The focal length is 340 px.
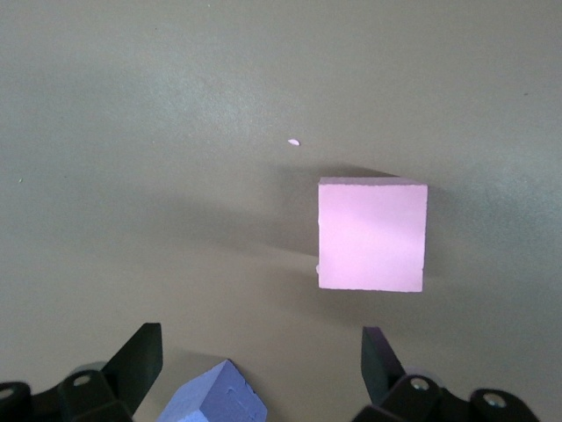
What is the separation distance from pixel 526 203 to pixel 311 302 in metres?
0.169

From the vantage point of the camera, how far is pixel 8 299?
31.1 cm

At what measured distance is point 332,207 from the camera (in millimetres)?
192

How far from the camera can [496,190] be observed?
0.234m

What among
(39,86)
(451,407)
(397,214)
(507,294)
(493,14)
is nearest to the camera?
(451,407)

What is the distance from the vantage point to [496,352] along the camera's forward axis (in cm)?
25.6

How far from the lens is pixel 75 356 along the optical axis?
0.312m

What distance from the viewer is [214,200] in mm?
265

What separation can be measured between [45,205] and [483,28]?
1.169ft

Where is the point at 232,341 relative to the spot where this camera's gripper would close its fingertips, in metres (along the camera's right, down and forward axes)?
(-0.033, 0.044, 0.122)

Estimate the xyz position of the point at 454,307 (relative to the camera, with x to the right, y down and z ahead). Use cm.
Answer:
(12.8, 6.9, 25.4)

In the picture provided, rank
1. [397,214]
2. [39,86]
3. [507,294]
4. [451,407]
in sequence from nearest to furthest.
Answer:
1. [451,407]
2. [397,214]
3. [507,294]
4. [39,86]

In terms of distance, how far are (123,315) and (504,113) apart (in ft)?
1.097

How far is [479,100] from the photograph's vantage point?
22.5 centimetres

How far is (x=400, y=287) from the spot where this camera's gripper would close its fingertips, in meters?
0.086

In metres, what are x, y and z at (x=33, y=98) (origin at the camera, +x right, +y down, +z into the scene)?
(-0.200, -0.093, 0.270)

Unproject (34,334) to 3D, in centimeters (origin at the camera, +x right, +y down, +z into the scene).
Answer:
(-23.2, 11.1, 31.4)

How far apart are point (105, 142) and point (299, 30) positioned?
0.171 meters

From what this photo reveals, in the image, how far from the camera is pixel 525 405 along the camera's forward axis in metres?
0.095

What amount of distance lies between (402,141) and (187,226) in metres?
0.174

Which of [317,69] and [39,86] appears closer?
[317,69]

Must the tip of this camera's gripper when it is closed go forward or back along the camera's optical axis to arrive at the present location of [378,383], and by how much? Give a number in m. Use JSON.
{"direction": "back", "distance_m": 0.039}

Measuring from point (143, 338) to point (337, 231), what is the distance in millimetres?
112

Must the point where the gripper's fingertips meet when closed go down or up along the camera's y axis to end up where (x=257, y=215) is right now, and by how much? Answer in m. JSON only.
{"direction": "up", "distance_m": 0.061}

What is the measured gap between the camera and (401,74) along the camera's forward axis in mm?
229

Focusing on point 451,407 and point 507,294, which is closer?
point 451,407

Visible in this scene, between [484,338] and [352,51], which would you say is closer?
[352,51]
